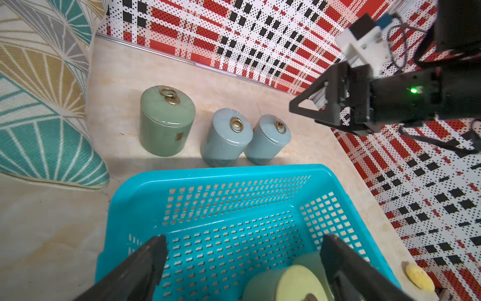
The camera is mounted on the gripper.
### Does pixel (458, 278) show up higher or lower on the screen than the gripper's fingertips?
Pixel (458, 278) is lower in the picture.

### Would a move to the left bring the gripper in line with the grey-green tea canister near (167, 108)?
Yes

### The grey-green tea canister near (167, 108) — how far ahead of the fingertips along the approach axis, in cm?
About 18.9 cm, forward only.

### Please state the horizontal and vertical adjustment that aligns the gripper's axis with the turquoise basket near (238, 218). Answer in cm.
To center the turquoise basket near (238, 218) on the tool axis, the gripper moves 0.8 cm to the left and 15.5 cm down.

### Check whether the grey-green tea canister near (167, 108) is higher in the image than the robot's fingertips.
Yes.

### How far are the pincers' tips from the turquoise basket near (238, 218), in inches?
8.7 in from the fingertips.

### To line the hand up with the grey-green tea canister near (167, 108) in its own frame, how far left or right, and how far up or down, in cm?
You'd move 11.2 cm to the left and 2.4 cm up.

